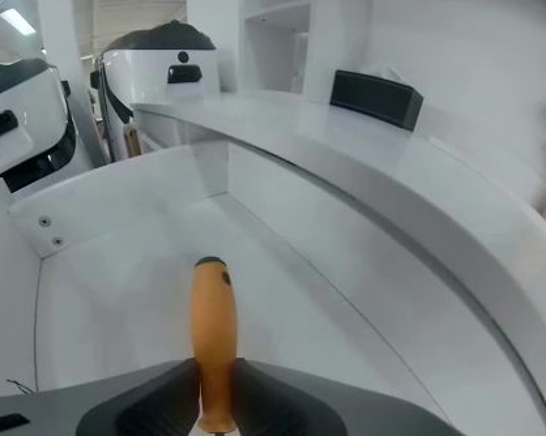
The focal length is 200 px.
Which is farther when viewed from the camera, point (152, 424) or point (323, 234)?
point (323, 234)

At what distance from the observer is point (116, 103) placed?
0.697 metres

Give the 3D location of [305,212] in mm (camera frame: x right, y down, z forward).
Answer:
(32, -6, 206)

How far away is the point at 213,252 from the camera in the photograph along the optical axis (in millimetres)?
207

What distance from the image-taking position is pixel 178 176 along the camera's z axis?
24.7 cm

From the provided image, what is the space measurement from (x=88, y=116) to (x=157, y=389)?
5.171ft

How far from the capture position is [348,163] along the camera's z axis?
96 millimetres

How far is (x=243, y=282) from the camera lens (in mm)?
183

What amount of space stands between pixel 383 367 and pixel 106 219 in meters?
0.340

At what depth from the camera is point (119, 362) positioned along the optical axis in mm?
94

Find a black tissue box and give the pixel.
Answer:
(375, 98)

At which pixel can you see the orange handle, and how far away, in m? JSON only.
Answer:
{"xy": [212, 340], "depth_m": 0.089}

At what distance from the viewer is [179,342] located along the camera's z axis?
0.401 feet

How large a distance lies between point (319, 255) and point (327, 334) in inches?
3.11

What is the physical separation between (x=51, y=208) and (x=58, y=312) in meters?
0.124

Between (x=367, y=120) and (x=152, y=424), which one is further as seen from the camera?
(x=367, y=120)

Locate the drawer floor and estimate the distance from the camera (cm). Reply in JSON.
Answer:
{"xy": [101, 306], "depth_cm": 12.5}

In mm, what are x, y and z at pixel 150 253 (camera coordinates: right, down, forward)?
(-134, 36, 188)

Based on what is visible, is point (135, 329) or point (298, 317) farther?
point (298, 317)

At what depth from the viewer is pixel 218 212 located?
0.268 meters
